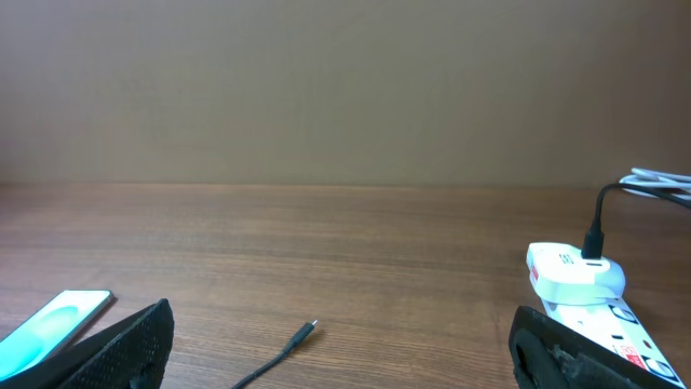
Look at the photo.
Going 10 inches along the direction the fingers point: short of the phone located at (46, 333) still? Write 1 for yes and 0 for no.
0
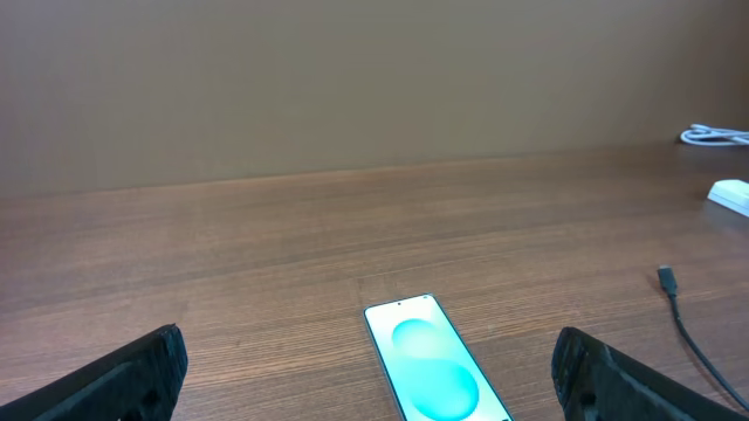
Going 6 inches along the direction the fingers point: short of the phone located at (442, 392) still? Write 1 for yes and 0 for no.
0
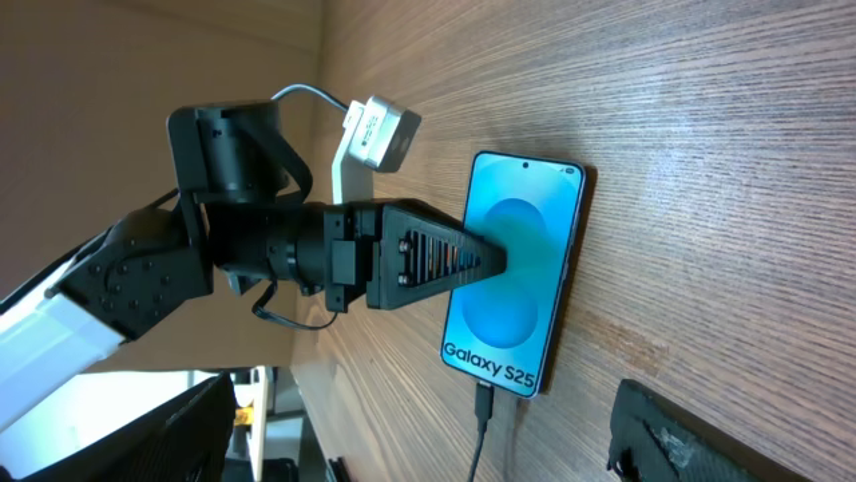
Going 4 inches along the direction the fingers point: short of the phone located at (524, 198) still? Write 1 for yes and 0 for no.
1
